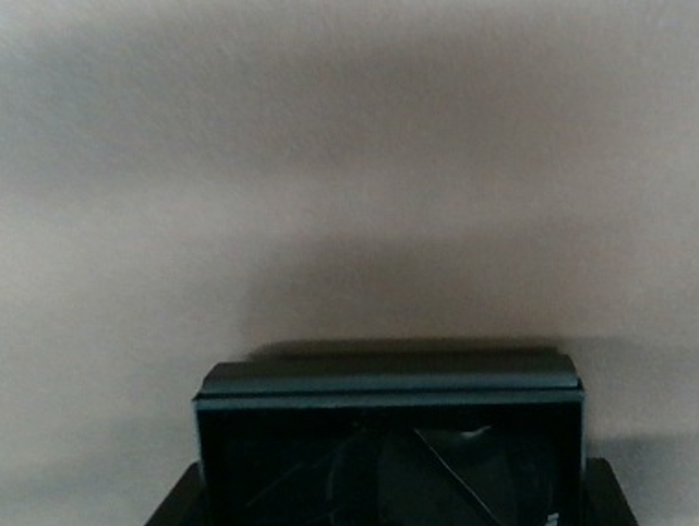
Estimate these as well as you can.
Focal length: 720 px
Verify: the black glossy phone located at column 388, row 519 has smaller depth from the camera than the surface at column 43, row 497. Yes or no? yes
What's the distance from my viewpoint to the surface at column 144, row 449 in mm? 166
camera to the surface at column 139, row 390 distance pls
Use mm. 160
Depth reading at the surface at column 54, row 277 in mm? 153
is the surface at column 319, row 133 further away than 300mm from cam
Yes or no? no
